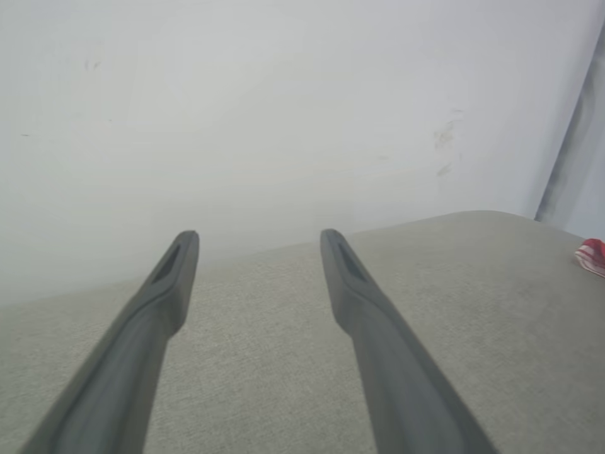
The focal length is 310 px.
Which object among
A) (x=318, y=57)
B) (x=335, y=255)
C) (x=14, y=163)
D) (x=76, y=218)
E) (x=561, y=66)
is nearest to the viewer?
(x=335, y=255)

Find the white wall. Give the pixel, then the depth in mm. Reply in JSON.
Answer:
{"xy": [185, 94], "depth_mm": 471}

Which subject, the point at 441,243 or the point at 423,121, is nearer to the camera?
the point at 441,243

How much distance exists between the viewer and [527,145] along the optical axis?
923 millimetres

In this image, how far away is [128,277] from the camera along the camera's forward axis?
537 millimetres

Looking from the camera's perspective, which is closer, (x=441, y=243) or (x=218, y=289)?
(x=218, y=289)

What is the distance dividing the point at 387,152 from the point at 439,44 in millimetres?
244

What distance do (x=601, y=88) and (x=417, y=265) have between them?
0.944 metres

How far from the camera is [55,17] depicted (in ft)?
1.185

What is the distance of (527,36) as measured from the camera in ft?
2.480

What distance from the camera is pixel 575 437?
219 millimetres

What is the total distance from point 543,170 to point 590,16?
429mm

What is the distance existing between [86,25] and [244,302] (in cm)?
43.3

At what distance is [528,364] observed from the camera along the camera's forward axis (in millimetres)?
273

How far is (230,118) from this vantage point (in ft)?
1.696

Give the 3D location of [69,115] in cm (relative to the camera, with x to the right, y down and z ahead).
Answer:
(-34.1, -16.4, 40.9)

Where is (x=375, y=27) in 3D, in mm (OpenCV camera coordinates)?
(138, -376, 577)

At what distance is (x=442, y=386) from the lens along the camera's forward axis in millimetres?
60
